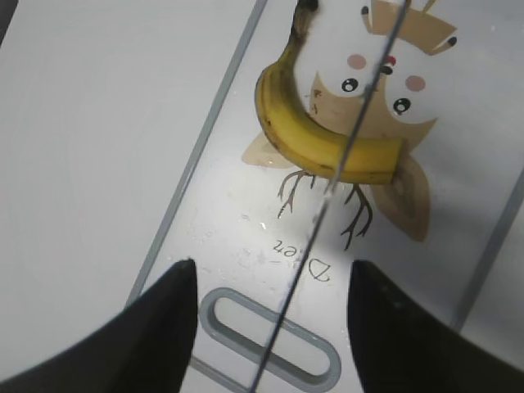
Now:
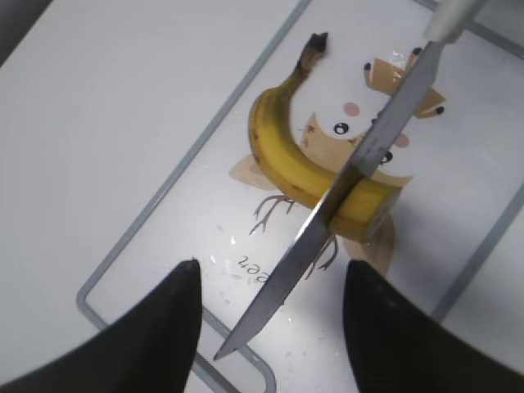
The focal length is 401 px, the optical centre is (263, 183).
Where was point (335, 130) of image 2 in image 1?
[343, 88]
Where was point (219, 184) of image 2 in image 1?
[234, 173]
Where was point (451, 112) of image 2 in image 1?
[464, 41]
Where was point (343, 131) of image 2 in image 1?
[352, 87]
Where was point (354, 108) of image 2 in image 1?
[359, 60]
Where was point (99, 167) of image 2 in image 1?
[108, 181]
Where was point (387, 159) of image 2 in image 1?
[405, 107]
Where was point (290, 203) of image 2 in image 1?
[312, 176]
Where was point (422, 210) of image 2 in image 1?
[453, 154]
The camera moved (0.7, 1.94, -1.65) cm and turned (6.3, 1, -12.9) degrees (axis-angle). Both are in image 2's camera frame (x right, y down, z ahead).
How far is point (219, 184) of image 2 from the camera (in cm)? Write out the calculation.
Match in image 1: (234, 173)
Lens distortion: small
With the camera's turn undone = (234, 173) rotated by (-6.3, -1, 12.9) degrees = (225, 210)
Parallax in y = 210 - 184 = 26 px
Pixels from centre = 210 - 183 = 27 px
Depth = (focal length * move down - pixels from centre * move ahead) / parallax = (401 * 1.94 - 27 * (-1.65)) / 26 = (777.94 - (-44.55)) / 26 = 822.49 / 26 = 31.6 cm
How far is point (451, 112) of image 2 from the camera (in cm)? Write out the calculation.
Match in image 1: (464, 41)
Lens distortion: small
With the camera's turn undone = (464, 41) rotated by (-6.3, -1, 12.9) degrees = (471, 135)
Parallax in y = 135 - 112 = 23 px
Pixels from centre = 135 - 183 = -48 px
Depth = (focal length * move down - pixels from centre * move ahead) / parallax = (401 * 1.94 - (-48) * (-1.65)) / 23 = (777.94 - 79.2) / 23 = 698.74 / 23 = 30.4 cm
